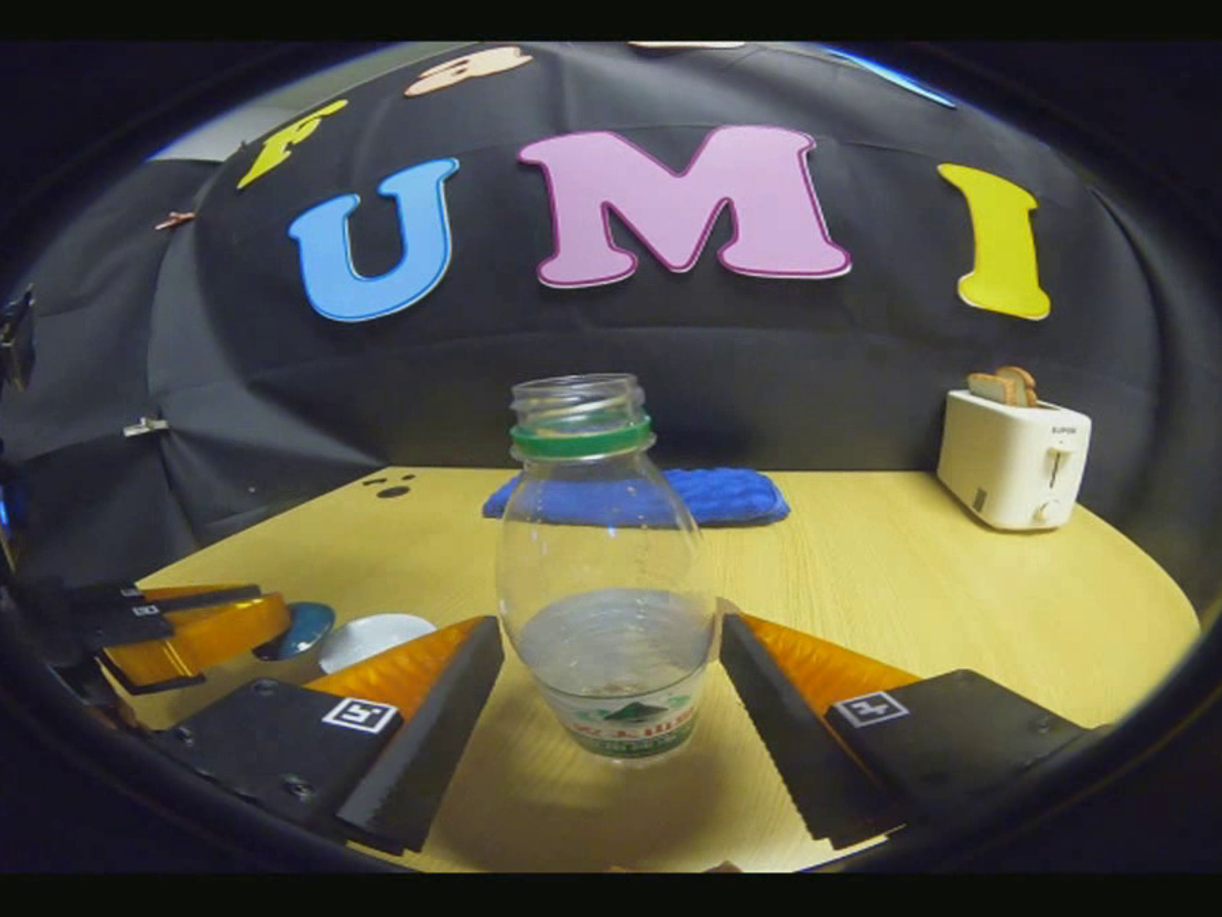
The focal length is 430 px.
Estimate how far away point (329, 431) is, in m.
0.604
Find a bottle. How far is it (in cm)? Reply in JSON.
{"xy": [600, 575], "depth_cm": 11.6}
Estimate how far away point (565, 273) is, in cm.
48.1
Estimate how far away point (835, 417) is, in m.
0.533
